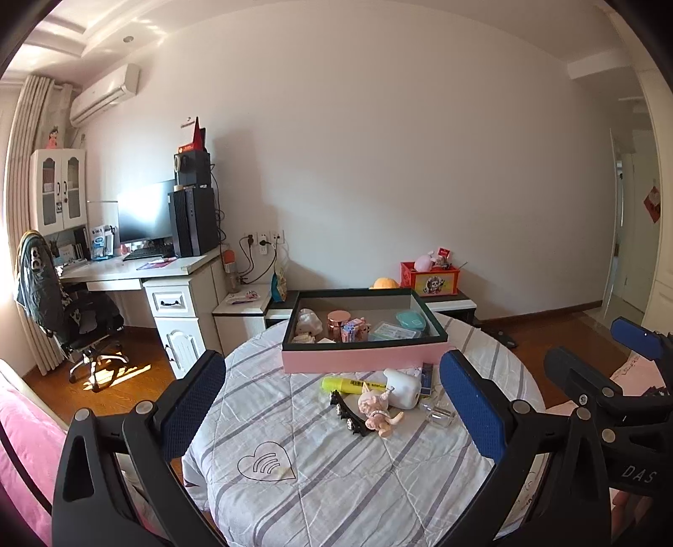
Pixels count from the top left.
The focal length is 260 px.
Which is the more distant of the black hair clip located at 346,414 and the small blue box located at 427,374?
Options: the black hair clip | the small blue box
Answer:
the small blue box
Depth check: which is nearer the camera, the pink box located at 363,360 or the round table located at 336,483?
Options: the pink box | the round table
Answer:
the round table
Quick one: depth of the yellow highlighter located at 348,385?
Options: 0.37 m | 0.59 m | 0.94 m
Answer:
0.37 m
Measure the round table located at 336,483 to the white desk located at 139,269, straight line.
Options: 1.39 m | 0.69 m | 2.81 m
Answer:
1.39 m
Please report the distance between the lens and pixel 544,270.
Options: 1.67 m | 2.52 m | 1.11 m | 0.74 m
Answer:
1.67 m
